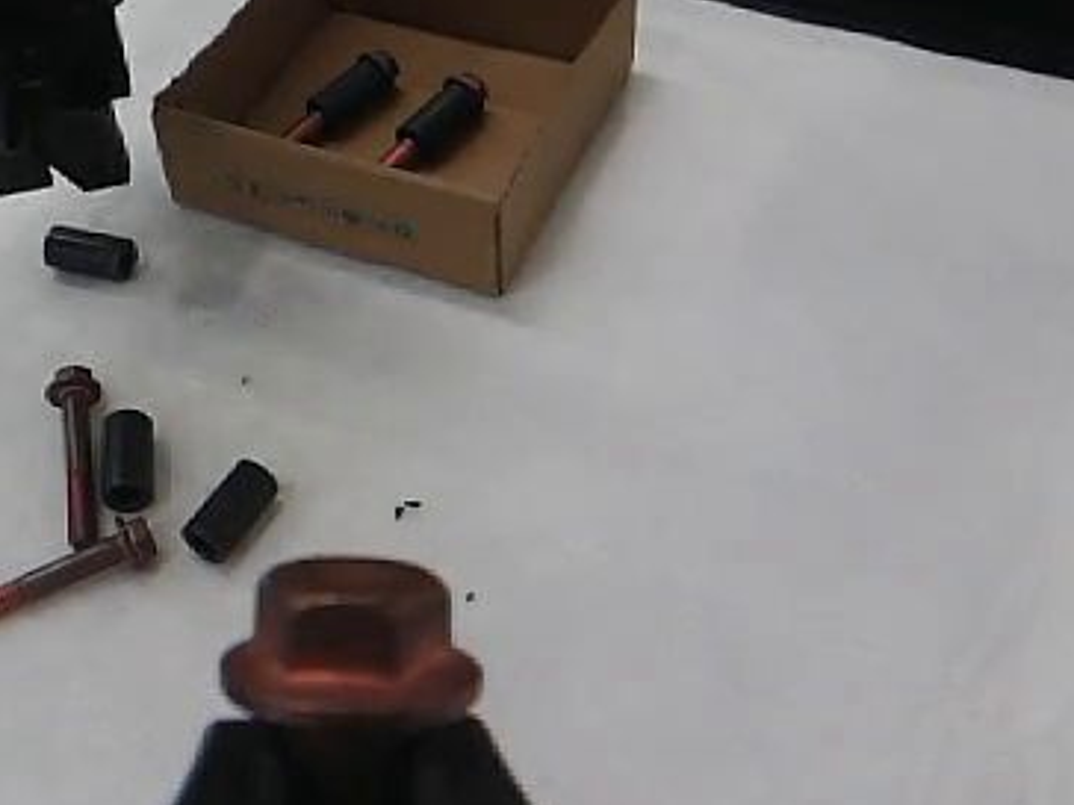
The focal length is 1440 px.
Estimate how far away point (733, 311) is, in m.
0.531
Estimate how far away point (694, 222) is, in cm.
56.0
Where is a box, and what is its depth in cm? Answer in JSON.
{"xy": [532, 19], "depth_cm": 61.6}
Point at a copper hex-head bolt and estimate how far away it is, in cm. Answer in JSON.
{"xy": [72, 393], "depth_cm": 52.3}
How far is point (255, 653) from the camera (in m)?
0.108
